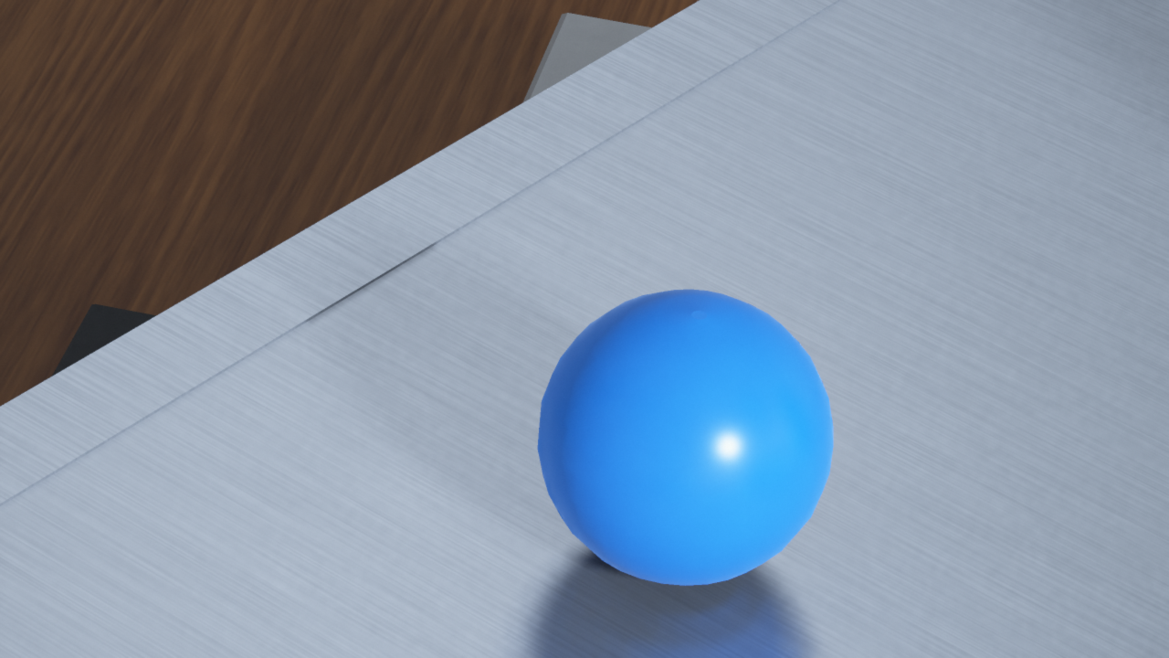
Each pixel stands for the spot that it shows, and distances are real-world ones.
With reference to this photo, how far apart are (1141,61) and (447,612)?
20.6cm

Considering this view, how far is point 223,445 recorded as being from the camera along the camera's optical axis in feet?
2.231

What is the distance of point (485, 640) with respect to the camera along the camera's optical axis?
25.44 inches

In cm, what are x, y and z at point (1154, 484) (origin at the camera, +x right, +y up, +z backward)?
(8.7, -2.4, -69.0)

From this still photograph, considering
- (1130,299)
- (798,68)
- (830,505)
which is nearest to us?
(830,505)

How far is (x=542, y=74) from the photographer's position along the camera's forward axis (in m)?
2.554

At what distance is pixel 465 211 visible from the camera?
0.737m

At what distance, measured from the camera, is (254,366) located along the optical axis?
0.697 m

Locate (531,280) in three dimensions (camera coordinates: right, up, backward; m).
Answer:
(-0.009, 0.008, -0.723)

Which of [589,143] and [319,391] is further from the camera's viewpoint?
[589,143]

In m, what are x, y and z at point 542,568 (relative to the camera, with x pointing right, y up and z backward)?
(-0.006, -0.035, -0.661)

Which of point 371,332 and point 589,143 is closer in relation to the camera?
point 371,332

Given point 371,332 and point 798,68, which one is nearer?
point 371,332

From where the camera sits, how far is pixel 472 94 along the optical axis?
3073mm

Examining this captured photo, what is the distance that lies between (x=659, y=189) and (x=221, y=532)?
120mm

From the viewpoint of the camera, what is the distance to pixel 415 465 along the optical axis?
67.9cm

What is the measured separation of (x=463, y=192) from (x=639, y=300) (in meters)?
0.098

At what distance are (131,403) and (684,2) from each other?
2527 mm

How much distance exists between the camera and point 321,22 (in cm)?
313.6

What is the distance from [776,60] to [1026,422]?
0.110m

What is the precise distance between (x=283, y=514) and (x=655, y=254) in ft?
0.310

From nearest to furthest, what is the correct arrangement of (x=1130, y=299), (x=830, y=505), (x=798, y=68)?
(x=830, y=505) → (x=1130, y=299) → (x=798, y=68)

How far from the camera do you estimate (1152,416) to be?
705mm
